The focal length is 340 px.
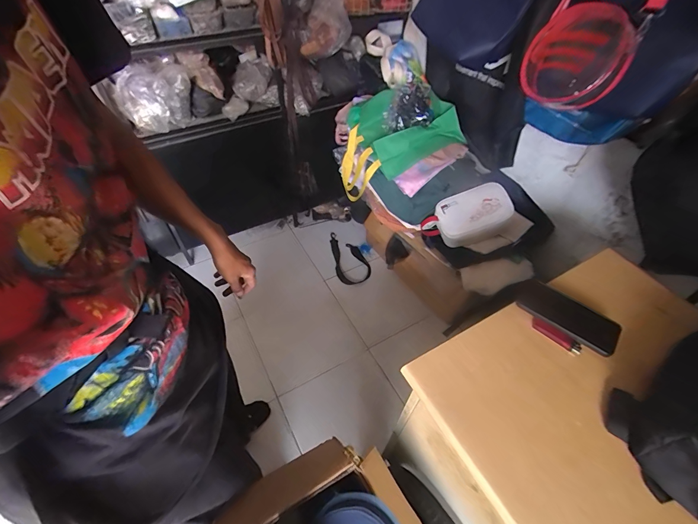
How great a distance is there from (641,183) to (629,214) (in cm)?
33.5

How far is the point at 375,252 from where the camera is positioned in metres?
1.660

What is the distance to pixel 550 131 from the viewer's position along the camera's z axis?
94.9 centimetres

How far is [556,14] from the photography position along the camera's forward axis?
68.5 cm

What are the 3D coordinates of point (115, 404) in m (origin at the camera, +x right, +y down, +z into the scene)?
(-0.217, 0.133, 0.312)

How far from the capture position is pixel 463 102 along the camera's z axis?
111.1 cm

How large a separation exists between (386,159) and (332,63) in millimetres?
488

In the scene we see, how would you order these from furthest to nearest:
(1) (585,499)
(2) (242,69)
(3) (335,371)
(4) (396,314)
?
(4) (396,314) > (3) (335,371) > (2) (242,69) > (1) (585,499)

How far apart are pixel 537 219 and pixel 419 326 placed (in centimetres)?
64.5

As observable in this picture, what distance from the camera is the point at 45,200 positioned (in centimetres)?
22.3

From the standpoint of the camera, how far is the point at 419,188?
117.5 cm

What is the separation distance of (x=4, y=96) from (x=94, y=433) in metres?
0.263

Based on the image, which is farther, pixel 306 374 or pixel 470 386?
pixel 306 374

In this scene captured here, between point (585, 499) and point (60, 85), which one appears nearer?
point (60, 85)

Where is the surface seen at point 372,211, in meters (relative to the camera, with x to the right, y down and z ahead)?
(0.100, -0.212, 1.402)

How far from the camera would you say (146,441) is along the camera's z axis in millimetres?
340

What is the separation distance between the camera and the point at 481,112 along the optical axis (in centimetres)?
104.0

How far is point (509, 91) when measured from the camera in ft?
3.013

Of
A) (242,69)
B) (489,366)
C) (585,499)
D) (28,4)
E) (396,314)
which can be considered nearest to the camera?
(28,4)

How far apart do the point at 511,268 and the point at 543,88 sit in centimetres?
59.4

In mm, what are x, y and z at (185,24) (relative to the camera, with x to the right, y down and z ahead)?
(-483, -699, 989)

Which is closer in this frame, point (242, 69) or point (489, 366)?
point (489, 366)

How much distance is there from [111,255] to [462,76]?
45.54 inches
